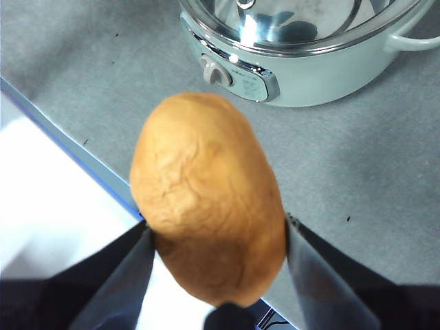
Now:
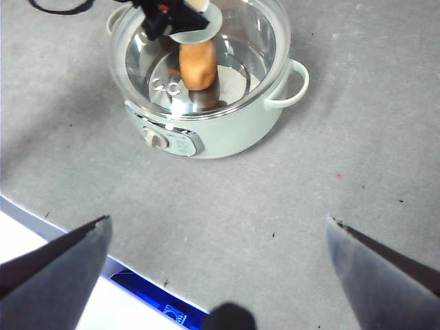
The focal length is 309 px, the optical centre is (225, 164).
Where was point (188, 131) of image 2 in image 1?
[261, 70]
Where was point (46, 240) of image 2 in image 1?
[84, 170]
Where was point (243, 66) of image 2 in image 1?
out of view
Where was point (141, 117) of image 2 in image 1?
[199, 39]
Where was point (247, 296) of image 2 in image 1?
hidden
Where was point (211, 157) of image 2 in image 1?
[285, 105]
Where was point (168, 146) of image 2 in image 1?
[231, 85]
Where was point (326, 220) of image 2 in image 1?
[425, 214]
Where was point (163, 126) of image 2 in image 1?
[227, 56]
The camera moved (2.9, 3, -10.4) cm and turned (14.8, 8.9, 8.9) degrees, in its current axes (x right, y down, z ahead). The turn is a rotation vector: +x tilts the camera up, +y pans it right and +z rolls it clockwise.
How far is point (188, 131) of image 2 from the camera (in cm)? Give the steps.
Same point in image 1: (261, 70)
Lens distortion: small
With the camera's turn undone = (261, 70) rotated by (-14.8, -8.9, -8.9) degrees = (204, 152)
Parallax in y = 152 - 131 = 21 px
Pixels from centre = 152 - 164 = -12 px
Depth = (focal length * move down - pixels from centre * move ahead) / parallax = (309 * 3 - (-12) * (-10.4)) / 21 = (927 - 124.8) / 21 = 802.2 / 21 = 38.2 cm
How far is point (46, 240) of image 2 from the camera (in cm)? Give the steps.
Same point in image 1: (84, 170)
Lens distortion: small
With the camera's turn undone = (84, 170) rotated by (-14.8, -8.9, -8.9) degrees = (21, 286)
Parallax in y = 286 - 240 = 46 px
Pixels from centre = 286 - 164 = 122 px
Depth = (focal length * move down - pixels from centre * move ahead) / parallax = (309 * 3 - 122 * (-10.4)) / 46 = (927 - (-1268.8)) / 46 = 2195.8 / 46 = 47.7 cm
